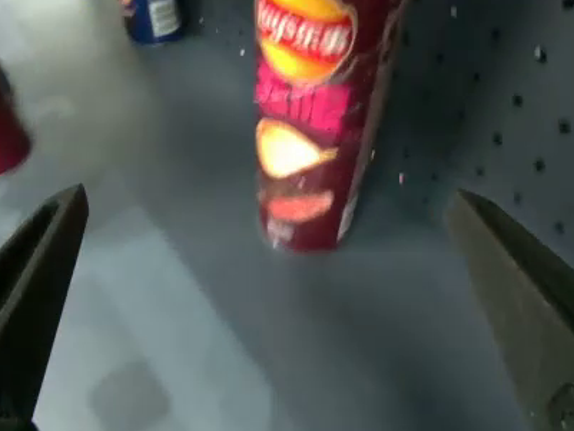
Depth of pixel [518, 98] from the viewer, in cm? 24.6 cm
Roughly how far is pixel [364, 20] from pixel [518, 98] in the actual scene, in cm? 10.3 cm
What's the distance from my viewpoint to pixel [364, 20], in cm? 19.1 cm
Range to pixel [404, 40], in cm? 27.9 cm
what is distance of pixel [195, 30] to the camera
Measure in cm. 47.8 cm
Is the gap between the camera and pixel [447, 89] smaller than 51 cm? yes
